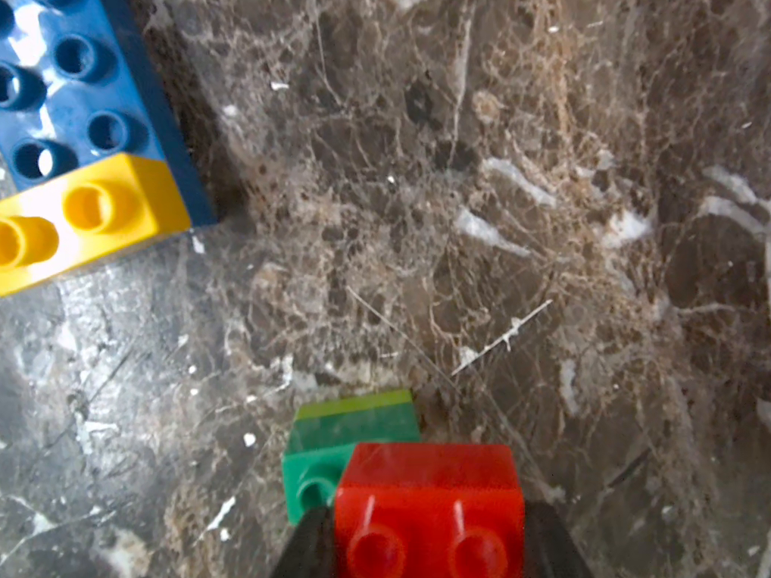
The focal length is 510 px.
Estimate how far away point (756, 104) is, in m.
0.153
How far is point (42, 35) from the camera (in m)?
0.110
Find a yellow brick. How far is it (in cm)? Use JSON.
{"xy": [111, 204], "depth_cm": 9.2}
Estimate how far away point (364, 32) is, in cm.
13.7
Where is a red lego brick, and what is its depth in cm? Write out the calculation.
Location: (429, 501)
Edge pixels: (338, 571), (522, 571)
Size in pixels = 522 - 338 = 184 px
Actual size ≈ 3.0 cm
Depth = focal length × actual size / size in pixels = 510 × 3.0 / 184 = 8.3 cm
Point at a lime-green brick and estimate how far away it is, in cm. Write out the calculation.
Location: (334, 426)
Edge pixels: (283, 478), (407, 390)
Size in pixels = √((407 - 283)² + (478 - 390)²) = 152 px
Actual size ≈ 3.9 cm
Depth = focal length × actual size / size in pixels = 510 × 3.9 / 152 = 13.1 cm
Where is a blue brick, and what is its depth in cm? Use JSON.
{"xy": [35, 15], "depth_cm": 11.0}
